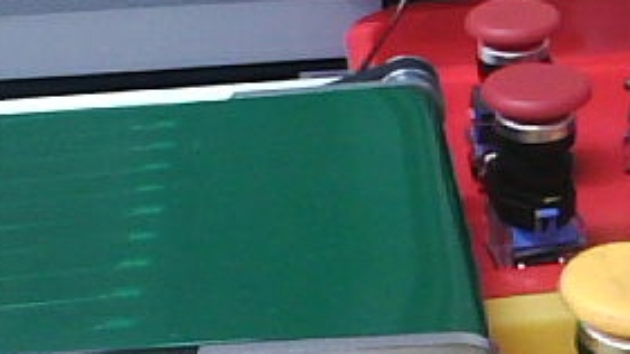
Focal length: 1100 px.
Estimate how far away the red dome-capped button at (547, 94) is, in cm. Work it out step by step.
True size ≈ 3.6 cm
Edges: (483, 94), (590, 94)
Size in the image = 590 − 483 = 107 px
Distance = focal length × true size ÷ size in the image = 1100 × 3.6 ÷ 107 = 37.0 cm
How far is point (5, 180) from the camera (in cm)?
37.8
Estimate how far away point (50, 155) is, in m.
0.39
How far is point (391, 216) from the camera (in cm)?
33.6
